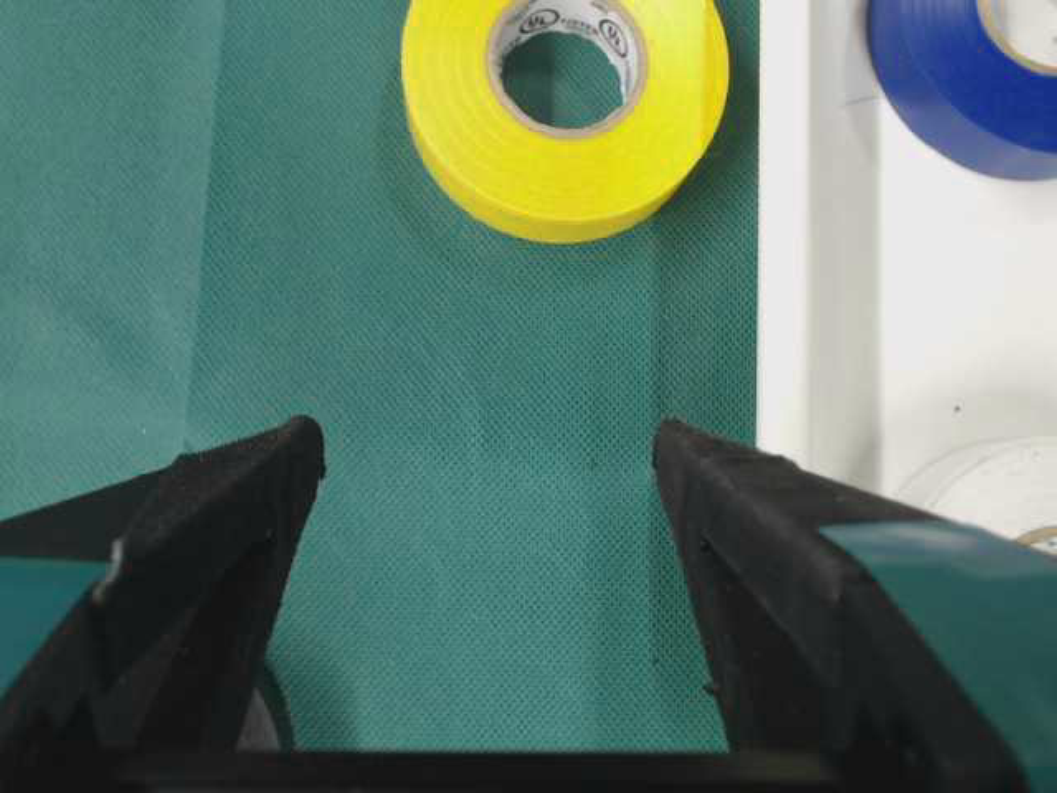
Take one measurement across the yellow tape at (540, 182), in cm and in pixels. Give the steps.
True size ≈ 6.9 cm
Opposite edges: (410, 121), (719, 121)
Size in pixels = 719 - 410 = 309 px
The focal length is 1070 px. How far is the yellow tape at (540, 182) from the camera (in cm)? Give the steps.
Distance = focal length · true size / size in pixels = 1070 · 6.9 / 309 = 23.9 cm
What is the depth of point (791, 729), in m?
0.113
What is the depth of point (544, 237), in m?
0.250
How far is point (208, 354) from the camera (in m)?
0.248
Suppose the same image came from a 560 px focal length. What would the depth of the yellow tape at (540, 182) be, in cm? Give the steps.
Distance = focal length · true size / size in pixels = 560 · 6.9 / 309 = 12.5 cm
